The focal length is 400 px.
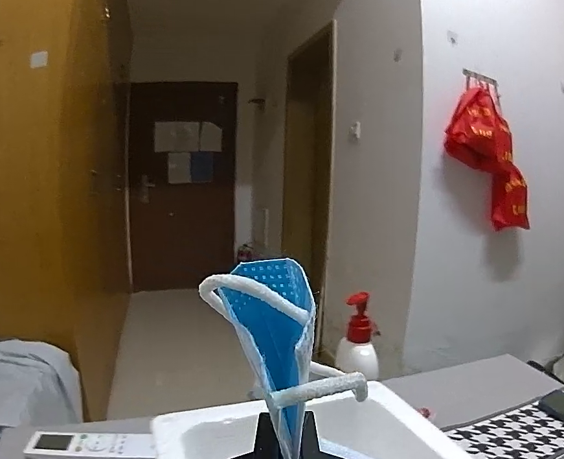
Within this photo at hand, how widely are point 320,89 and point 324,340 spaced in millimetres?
1621

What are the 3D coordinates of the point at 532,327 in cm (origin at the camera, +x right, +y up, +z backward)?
(132.8, -44.8, -176.2)

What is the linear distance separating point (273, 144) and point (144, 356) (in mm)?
1909

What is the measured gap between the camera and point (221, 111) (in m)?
3.80

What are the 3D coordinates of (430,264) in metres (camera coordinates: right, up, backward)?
(0.586, -0.123, -1.503)

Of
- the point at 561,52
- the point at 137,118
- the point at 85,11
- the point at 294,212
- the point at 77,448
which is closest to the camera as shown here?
the point at 77,448

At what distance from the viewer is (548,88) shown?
161.7cm

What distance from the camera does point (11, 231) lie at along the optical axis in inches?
44.76

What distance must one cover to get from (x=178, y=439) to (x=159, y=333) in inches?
107.13

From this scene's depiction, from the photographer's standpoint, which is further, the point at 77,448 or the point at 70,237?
the point at 70,237

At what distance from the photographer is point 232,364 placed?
7.535 feet

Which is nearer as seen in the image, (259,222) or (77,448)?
(77,448)

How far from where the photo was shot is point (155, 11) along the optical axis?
300.3 cm

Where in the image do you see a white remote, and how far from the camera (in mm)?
(94,445), 386 mm

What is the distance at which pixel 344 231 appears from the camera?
6.783ft

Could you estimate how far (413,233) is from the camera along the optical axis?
1494 mm

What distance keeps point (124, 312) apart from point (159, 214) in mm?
1129

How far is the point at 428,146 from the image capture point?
143.8cm

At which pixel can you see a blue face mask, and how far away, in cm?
(274, 322), 8.7 cm
